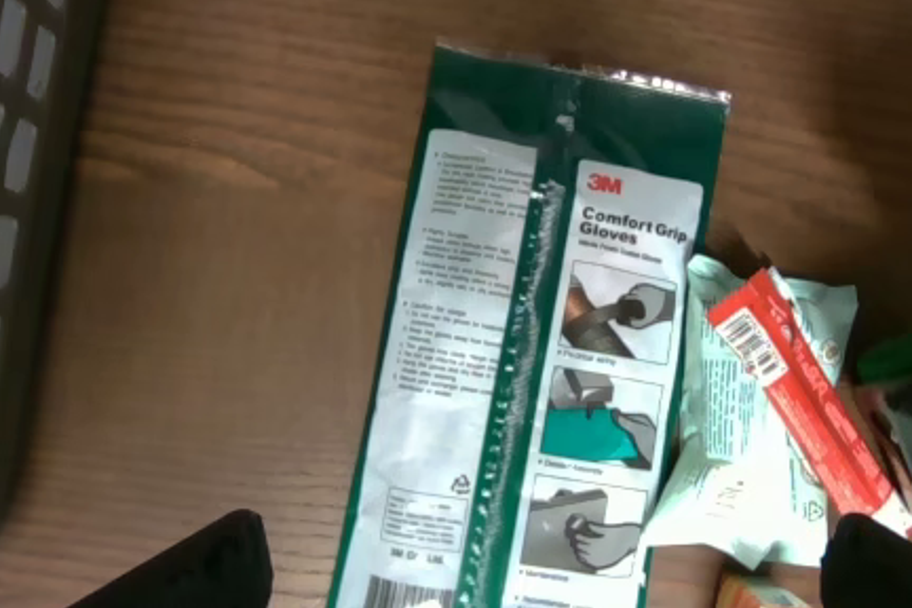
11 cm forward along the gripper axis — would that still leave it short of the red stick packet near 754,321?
Yes.
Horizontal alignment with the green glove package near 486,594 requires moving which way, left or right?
left
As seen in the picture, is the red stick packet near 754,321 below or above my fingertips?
Above.
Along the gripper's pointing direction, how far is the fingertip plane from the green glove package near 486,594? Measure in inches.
5.3
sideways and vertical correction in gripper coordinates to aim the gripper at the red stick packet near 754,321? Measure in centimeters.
right by 8.8 / down by 5.7
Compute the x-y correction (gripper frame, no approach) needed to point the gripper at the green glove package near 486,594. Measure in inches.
left by 0.9 / down by 6.4
